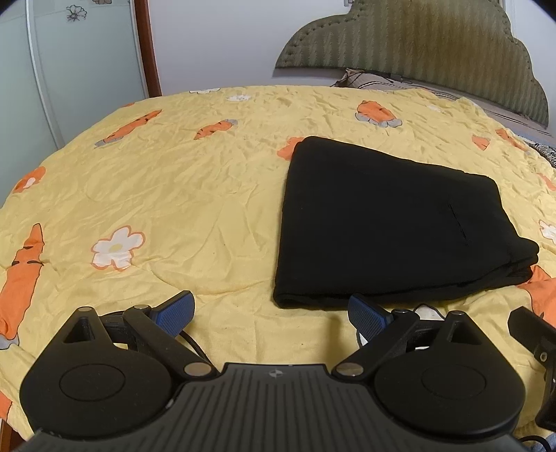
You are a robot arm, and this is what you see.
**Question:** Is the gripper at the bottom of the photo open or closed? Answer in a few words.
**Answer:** It looks open.

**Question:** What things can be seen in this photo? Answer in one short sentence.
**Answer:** A bed with a patterned yellow cover, a folded black cloth item, a scalloped grey-green headboard and black gripper parts are in view.

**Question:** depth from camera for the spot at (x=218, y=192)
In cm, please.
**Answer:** 29.4

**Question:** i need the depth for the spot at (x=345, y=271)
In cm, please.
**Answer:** 18.2

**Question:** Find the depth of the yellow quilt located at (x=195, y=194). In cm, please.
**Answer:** 29.4

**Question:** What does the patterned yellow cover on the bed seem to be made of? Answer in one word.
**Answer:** Fabric

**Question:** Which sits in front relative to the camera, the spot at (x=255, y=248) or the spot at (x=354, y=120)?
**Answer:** spot at (x=255, y=248)

